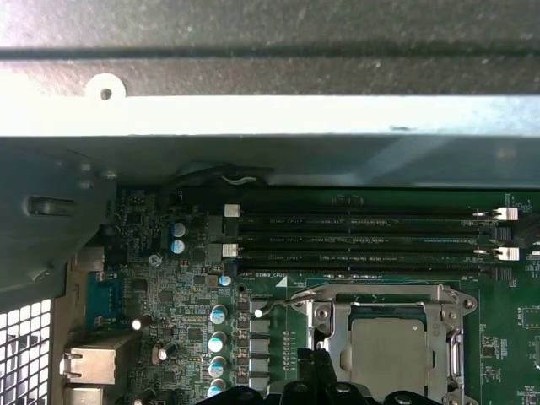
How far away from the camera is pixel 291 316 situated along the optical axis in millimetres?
186

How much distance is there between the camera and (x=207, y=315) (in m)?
0.188

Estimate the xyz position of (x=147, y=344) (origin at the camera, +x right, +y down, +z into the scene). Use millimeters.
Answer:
(-70, 78, 188)

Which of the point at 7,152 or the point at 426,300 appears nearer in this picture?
the point at 7,152

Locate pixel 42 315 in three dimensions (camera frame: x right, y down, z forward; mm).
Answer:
(-103, 49, 149)

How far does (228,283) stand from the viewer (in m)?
0.180

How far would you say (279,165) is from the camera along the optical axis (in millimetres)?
153

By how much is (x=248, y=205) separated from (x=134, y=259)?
0.073 metres

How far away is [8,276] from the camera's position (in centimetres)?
10.9

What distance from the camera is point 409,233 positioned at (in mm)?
185

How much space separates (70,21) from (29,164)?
0.079 m

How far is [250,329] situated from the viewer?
180mm

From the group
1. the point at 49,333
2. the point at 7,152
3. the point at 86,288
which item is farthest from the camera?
the point at 86,288

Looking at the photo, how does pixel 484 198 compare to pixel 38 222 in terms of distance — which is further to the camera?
pixel 484 198

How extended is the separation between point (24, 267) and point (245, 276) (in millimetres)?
105

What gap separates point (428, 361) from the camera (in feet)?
0.576

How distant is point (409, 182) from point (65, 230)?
0.159m

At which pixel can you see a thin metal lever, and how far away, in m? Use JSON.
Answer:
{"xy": [284, 303], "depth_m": 0.185}
